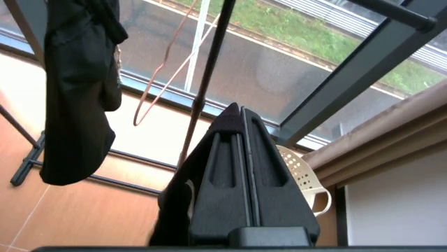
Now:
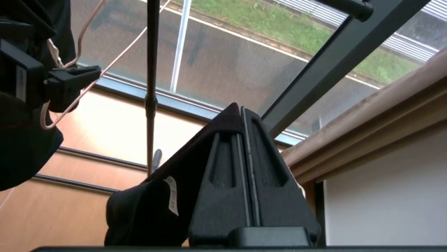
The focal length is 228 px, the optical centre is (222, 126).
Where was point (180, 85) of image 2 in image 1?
[195, 87]
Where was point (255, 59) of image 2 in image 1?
[270, 63]
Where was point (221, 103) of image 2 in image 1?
hidden
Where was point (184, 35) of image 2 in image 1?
[200, 38]
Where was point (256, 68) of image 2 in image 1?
[271, 71]
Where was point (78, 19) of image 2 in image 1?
hidden
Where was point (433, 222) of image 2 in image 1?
out of view
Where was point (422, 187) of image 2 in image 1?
out of view
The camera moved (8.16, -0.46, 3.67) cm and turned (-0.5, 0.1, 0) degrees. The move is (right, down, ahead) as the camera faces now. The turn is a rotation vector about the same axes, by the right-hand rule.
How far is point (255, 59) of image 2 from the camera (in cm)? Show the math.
Same point in image 1: (270, 63)
Lens distortion: small
With the camera's turn undone = (270, 63) rotated by (0.5, -0.1, 0) degrees = (270, 61)
Disparity in x = 270 - 255 = 15 px
Pixels from centre = 270 - 222 = 48 px
Depth = (focal length · move right - pixels from centre · move ahead) / disparity = (228 · 8.16 - 48 · 3.67) / 15 = (1860.48 - 176.16) / 15 = 1684.32 / 15 = 112.3 cm
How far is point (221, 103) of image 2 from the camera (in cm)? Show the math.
Same point in image 1: hidden, so can't triangulate
Depth by eye ≈ 147.4 cm
